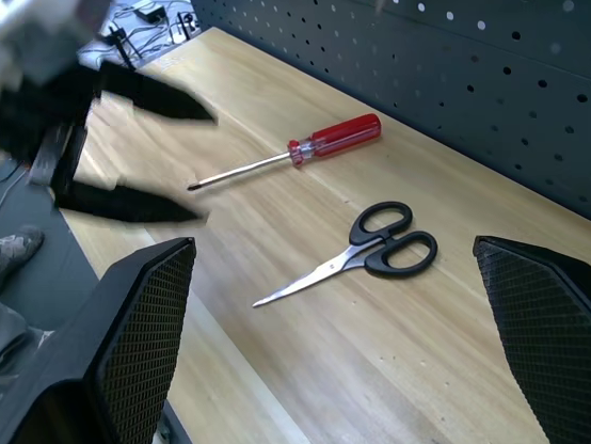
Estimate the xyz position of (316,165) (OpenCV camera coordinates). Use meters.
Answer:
(0.019, -0.051, 0.379)

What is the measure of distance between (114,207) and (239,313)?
13.0 centimetres

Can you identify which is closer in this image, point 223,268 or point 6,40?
point 6,40

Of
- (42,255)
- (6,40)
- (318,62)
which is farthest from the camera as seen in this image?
(42,255)

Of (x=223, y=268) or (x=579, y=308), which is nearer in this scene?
(x=579, y=308)

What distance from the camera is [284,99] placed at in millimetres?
446

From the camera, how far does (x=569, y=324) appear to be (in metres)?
0.07

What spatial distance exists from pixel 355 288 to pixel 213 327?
106mm

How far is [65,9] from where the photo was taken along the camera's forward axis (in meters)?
0.15

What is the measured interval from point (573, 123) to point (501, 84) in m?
0.05

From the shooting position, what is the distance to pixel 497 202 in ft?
1.04

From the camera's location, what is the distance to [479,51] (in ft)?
0.91

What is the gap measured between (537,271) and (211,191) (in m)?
0.33

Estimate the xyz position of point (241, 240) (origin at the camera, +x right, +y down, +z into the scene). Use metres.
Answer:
(-0.044, 0.015, 0.346)

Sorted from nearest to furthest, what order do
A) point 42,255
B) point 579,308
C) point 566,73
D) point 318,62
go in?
point 579,308 → point 566,73 → point 318,62 → point 42,255

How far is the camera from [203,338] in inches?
11.83

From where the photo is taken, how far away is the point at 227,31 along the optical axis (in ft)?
1.84

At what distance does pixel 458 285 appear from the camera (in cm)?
28.6

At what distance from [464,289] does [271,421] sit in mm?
151

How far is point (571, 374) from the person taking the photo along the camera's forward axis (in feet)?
0.23

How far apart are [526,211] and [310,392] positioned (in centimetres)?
20.1

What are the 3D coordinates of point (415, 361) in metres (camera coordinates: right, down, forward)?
(0.075, 0.086, 0.263)

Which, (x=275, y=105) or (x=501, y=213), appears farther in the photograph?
(x=275, y=105)
